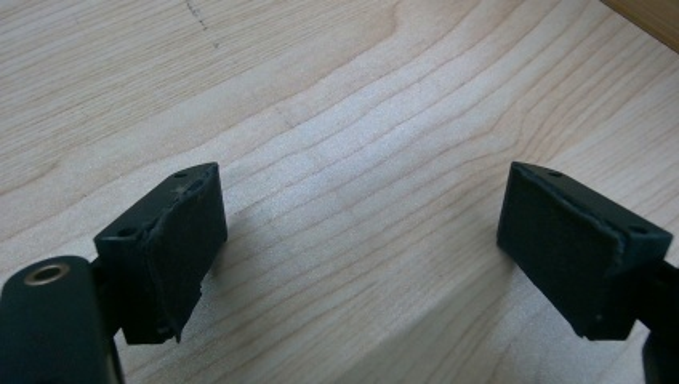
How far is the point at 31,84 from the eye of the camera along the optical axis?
0.12m

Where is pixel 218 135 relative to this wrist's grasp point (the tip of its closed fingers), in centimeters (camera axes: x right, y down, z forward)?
(-5.0, -2.5, 0.1)

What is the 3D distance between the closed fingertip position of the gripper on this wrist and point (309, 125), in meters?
0.04

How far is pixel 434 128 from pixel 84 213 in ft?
0.36

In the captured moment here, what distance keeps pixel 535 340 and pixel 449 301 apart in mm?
23

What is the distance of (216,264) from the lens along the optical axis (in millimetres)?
96

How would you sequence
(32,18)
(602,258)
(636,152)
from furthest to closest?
1. (32,18)
2. (636,152)
3. (602,258)

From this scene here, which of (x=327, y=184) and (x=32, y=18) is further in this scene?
(x=32, y=18)

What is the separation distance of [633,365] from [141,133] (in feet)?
0.51

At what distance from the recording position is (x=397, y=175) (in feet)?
0.35

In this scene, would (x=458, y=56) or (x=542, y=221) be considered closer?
(x=542, y=221)

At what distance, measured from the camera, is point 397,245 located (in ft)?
0.32

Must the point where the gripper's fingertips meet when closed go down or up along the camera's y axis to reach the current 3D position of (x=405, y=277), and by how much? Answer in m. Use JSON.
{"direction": "down", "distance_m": 0.017}

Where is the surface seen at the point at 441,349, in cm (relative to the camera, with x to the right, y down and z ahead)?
(2.6, 4.0, 8.7)

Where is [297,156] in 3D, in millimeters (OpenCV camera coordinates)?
(-13, -11, 110)

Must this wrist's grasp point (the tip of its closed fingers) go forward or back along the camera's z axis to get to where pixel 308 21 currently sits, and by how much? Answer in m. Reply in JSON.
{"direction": "forward", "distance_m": 0.023}

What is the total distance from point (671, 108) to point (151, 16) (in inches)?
7.66

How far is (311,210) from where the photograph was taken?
0.337 feet

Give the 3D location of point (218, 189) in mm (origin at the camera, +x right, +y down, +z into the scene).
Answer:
(-30, 0, 87)

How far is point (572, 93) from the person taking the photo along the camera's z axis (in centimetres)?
12.2

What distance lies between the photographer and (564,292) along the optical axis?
6.9 cm

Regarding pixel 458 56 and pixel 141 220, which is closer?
pixel 141 220

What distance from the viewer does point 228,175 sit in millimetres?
107

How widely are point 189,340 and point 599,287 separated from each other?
0.297 feet

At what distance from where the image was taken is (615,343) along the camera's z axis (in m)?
0.09

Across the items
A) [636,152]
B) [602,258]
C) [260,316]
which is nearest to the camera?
[602,258]
